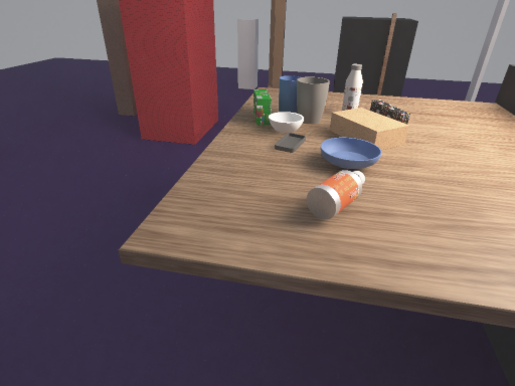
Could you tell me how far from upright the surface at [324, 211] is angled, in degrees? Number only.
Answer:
0
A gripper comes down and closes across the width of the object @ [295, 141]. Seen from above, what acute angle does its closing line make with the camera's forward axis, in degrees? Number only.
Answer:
64
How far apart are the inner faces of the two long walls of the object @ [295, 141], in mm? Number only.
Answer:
47
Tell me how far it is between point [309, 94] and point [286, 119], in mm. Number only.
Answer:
94
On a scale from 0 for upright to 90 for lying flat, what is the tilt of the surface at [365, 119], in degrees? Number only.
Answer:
90
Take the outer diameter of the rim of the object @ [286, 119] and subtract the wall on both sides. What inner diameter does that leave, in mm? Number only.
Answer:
90
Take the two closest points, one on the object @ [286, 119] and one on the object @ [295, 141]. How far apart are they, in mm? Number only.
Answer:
15
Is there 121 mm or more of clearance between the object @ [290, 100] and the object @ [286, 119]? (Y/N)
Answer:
N.
